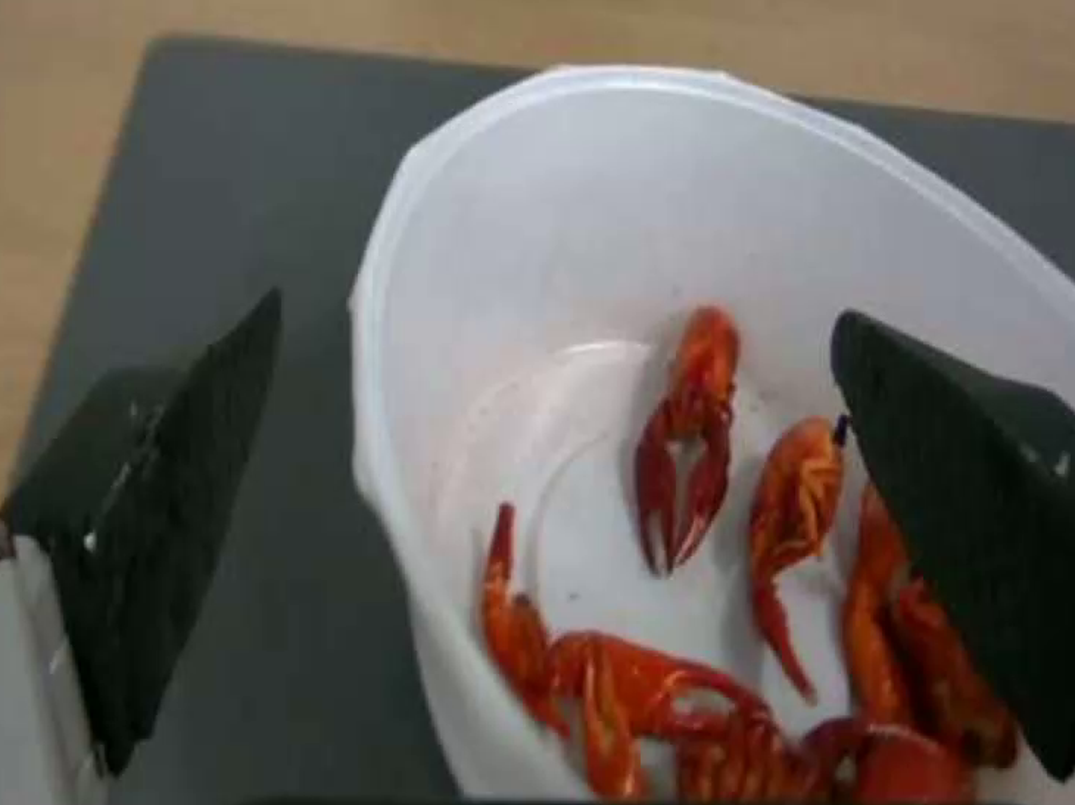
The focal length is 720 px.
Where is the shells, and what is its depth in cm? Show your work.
Position in the image: (691, 436)
Edges: (641, 436), (729, 443)
Size in pixels = sqrt((729 - 641)^2 + (443 - 436)^2) = 88 px
Real size: about 3.3 cm
Depth = focal length * real size / size in pixels = 720 * 3.3 / 88 = 27.0 cm
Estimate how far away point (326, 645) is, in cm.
23.3
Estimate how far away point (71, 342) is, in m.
0.283
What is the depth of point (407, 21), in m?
0.481
